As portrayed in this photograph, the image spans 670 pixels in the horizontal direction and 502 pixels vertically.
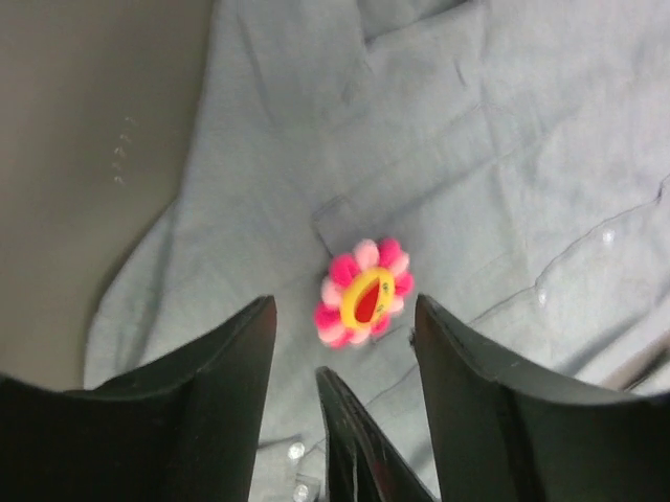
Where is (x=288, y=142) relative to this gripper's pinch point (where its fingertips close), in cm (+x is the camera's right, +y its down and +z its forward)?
(-2.5, -6.9, 3.8)

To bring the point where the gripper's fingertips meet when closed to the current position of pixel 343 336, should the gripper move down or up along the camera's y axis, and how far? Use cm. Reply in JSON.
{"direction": "down", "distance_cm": 3.0}

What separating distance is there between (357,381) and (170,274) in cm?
14.7

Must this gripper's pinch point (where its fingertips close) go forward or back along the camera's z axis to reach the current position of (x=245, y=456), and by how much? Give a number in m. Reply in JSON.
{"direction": "back", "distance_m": 0.042}

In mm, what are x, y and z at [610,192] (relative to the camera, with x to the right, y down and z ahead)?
(218, -47, 327)

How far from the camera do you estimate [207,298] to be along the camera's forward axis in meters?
0.201

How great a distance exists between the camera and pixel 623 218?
347 mm

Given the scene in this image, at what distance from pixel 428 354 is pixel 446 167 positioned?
154mm

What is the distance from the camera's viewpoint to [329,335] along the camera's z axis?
0.762 ft

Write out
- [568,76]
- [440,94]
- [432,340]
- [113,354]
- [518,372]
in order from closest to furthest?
[518,372], [432,340], [113,354], [440,94], [568,76]

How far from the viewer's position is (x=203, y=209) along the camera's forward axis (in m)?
0.186

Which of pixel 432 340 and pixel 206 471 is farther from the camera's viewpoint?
pixel 432 340

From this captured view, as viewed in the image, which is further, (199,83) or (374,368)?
(374,368)

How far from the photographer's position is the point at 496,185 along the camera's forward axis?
0.270 meters

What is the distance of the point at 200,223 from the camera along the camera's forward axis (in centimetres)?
18.9

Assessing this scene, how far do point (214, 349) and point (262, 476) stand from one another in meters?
0.211

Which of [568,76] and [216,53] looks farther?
[568,76]

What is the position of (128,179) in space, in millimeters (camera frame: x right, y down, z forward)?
(-93, -32, 177)

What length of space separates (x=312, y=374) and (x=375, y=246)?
93mm

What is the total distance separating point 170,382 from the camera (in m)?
0.073

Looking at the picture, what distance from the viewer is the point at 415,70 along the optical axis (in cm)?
20.5

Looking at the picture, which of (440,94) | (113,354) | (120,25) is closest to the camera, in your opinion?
(120,25)

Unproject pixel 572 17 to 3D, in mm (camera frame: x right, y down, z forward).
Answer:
(138, -140, 241)

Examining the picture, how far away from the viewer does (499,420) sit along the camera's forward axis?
66mm

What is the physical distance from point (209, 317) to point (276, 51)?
0.127 meters

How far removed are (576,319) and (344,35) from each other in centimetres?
33.0

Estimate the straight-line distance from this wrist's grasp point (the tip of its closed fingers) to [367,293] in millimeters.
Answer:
87
